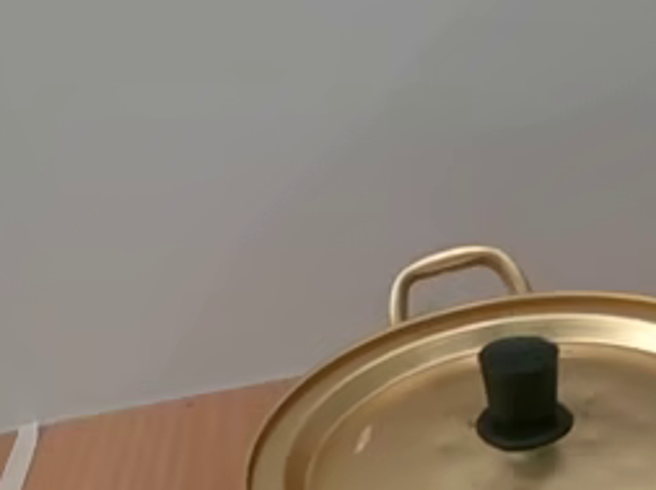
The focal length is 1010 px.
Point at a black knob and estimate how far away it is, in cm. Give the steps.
Position in the image: (519, 392)
Edges: (523, 335), (523, 449)
Apparent size = 449 - 335 = 114 px
True size: about 3.2 cm
Depth = focal length * true size / apparent size = 1010 * 3.2 / 114 = 28.4 cm
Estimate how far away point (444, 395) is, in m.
0.322
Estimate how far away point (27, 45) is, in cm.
41.8
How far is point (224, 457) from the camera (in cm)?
45.4
